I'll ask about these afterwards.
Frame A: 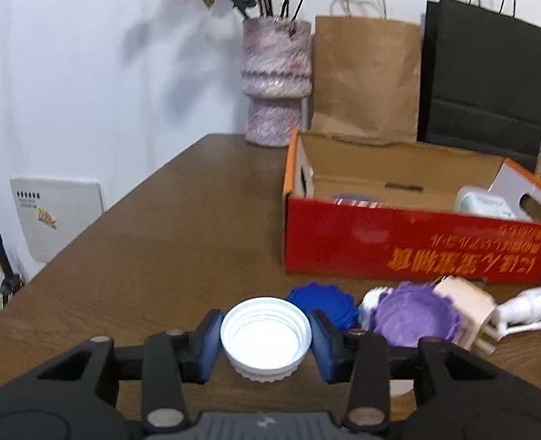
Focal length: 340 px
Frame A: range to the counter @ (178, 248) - 32 cm
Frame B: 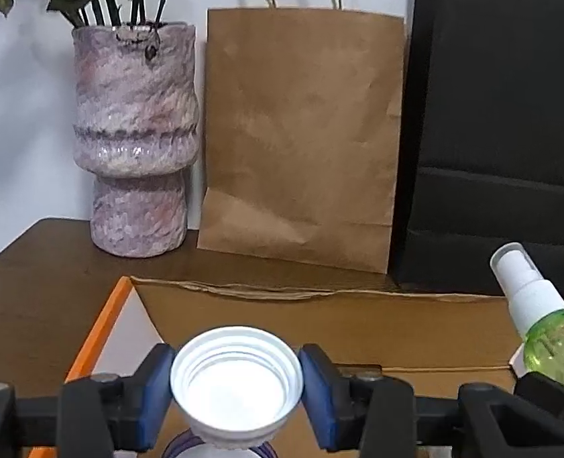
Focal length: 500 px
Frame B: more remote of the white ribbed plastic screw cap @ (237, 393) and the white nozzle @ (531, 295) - the white nozzle
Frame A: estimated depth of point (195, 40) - 69 cm
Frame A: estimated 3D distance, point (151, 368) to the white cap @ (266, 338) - 7 cm
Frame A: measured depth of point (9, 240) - 110 cm
